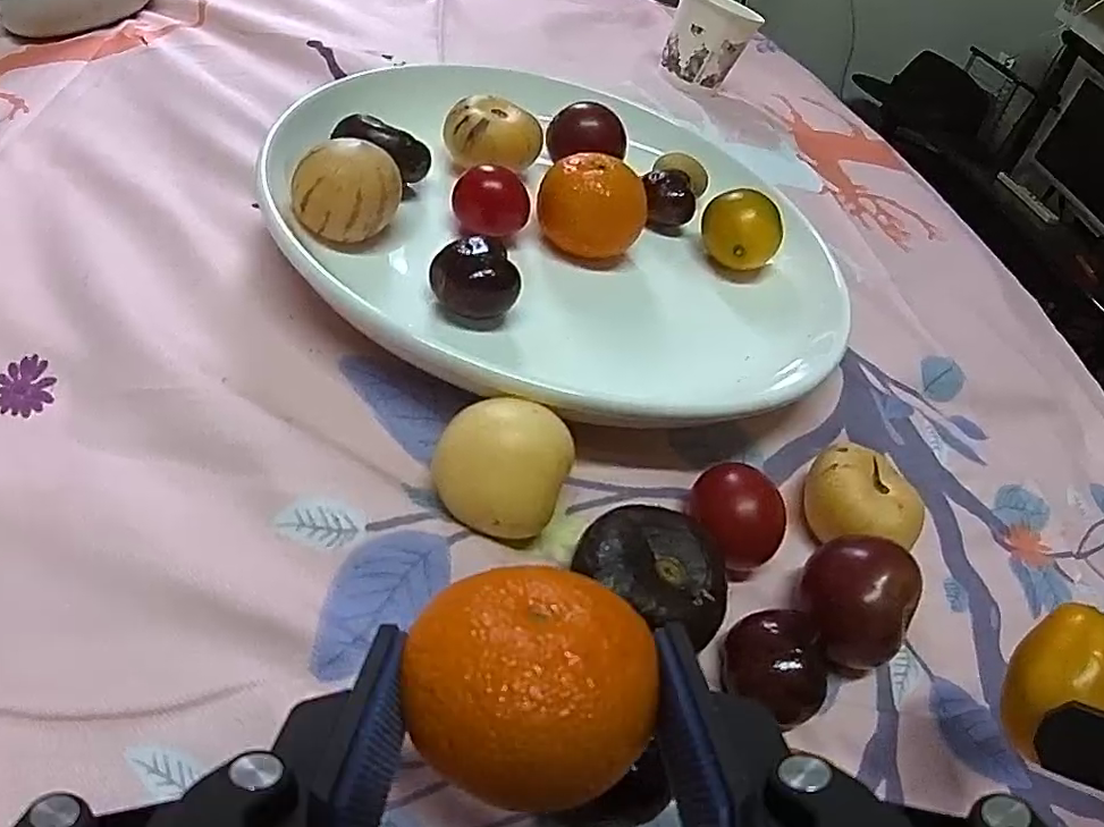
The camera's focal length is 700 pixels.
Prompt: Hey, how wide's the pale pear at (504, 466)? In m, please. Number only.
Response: 0.036

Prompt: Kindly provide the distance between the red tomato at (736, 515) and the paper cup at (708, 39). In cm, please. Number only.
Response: 44.6

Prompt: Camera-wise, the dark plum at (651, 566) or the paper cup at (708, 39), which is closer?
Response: dark plum

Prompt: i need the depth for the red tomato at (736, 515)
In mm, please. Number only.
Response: 196

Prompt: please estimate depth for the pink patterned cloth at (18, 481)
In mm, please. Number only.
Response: 163

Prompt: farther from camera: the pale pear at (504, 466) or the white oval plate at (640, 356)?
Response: white oval plate

